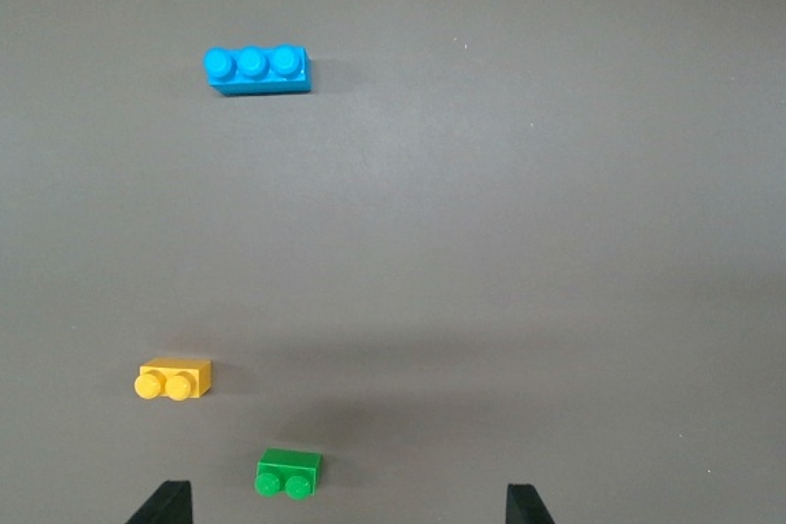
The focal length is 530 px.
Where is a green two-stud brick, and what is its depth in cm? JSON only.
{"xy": [288, 473], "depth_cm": 55.8}
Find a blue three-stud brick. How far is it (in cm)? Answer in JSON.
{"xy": [258, 69], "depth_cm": 49.7}
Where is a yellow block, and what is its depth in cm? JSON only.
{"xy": [176, 377], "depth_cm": 54.2}
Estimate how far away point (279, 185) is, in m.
0.56
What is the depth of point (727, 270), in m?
0.56
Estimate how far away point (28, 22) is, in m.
0.54
